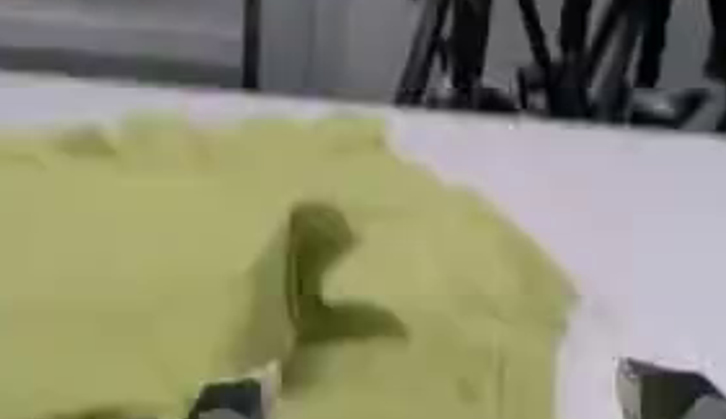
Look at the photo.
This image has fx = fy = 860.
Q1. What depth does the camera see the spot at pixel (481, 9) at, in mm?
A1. 1013 mm

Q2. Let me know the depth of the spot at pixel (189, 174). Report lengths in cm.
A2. 43.9 cm

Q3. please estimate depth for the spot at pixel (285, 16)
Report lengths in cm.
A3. 106.4 cm

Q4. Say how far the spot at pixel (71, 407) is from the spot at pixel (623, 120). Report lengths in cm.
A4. 105.3 cm

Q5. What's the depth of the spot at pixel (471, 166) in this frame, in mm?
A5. 485 mm

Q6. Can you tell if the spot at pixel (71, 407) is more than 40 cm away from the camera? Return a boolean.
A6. false

